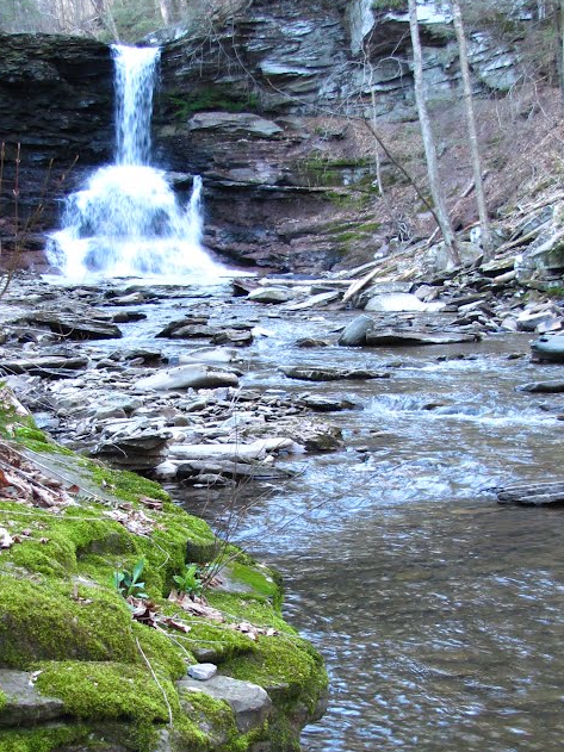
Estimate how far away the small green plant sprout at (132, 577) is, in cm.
305.7
